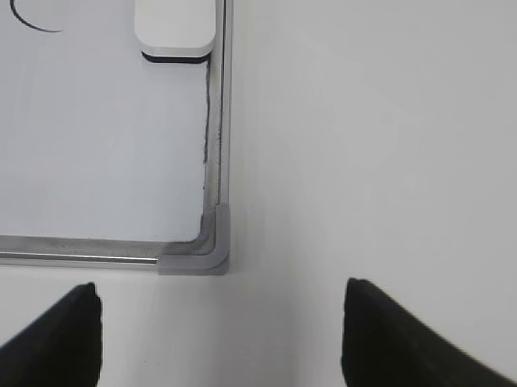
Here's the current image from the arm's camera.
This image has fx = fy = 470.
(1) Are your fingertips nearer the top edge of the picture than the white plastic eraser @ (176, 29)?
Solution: no
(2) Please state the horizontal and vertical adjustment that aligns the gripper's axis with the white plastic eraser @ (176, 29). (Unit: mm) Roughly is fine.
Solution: 29mm left, 51mm up
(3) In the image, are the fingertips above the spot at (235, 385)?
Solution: yes
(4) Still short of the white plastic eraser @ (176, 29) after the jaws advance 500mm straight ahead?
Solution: no
